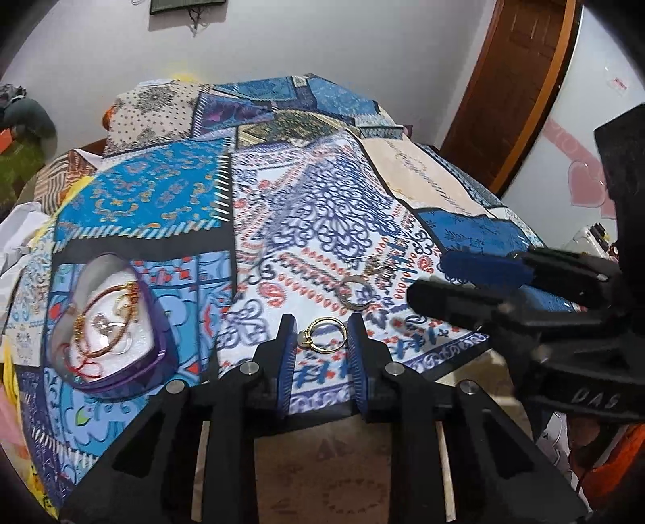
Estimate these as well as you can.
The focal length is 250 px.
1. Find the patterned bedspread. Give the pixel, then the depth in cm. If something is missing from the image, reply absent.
(306, 210), 18 cm
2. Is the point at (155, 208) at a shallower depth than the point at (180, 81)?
Yes.
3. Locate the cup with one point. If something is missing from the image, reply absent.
absent
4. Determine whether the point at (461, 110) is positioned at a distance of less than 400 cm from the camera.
Yes.
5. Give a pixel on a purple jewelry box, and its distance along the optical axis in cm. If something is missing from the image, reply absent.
(115, 323), 11 cm
